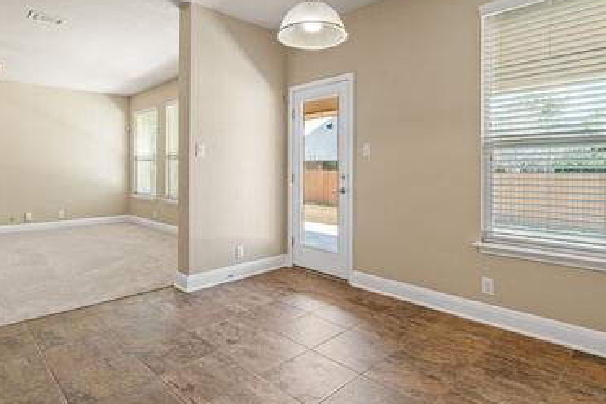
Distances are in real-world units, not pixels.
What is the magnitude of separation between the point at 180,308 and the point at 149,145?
537 centimetres

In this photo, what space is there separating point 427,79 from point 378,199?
1.21 meters

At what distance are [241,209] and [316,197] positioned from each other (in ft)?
2.83

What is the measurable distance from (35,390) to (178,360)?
760 millimetres

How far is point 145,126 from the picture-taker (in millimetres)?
7784

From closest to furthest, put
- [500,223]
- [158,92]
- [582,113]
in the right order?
[582,113] < [500,223] < [158,92]

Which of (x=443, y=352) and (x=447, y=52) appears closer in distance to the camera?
(x=443, y=352)

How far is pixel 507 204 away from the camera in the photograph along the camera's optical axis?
2.83 metres

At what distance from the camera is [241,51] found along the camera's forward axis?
13.1 ft

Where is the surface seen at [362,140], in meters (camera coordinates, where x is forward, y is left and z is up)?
(3.71, -0.61, 0.65)

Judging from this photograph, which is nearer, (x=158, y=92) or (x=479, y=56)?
(x=479, y=56)

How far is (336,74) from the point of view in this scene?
3885 millimetres

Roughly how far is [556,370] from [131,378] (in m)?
2.55

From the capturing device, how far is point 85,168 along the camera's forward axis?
24.9ft

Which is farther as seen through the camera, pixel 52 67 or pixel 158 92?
pixel 158 92

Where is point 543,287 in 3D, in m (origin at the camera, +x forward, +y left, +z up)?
(2.66, -1.71, -0.58)

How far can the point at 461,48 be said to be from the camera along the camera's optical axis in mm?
2910

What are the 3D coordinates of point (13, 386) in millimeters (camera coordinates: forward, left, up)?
(2207, 1632, -1025)

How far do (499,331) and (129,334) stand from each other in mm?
2753

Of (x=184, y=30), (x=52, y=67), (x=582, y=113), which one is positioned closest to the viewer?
(x=582, y=113)

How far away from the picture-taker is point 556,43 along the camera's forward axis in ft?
8.12

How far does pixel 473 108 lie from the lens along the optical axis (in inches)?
113

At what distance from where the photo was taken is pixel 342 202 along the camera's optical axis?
3.94 meters
